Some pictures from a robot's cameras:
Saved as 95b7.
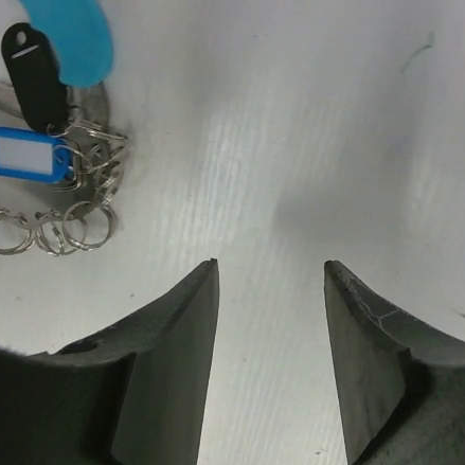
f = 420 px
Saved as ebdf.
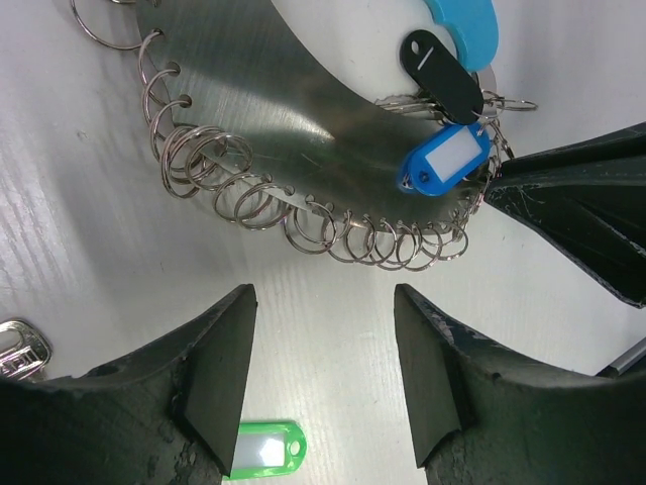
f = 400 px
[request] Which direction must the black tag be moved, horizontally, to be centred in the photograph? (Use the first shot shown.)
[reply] right
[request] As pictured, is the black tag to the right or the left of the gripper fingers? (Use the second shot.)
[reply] right
